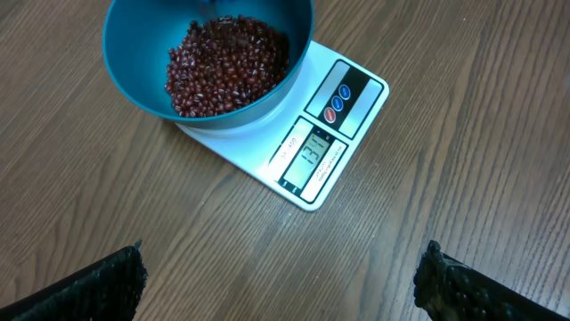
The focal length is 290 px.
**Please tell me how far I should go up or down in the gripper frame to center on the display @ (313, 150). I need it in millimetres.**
down: 39 millimetres

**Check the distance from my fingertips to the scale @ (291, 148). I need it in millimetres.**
187 millimetres

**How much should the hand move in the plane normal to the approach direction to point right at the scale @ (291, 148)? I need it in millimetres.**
right: 6 millimetres / down: 38 millimetres

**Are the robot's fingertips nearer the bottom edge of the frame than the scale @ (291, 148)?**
yes

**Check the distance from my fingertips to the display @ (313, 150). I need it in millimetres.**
188 millimetres

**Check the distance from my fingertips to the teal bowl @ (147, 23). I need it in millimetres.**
263 millimetres

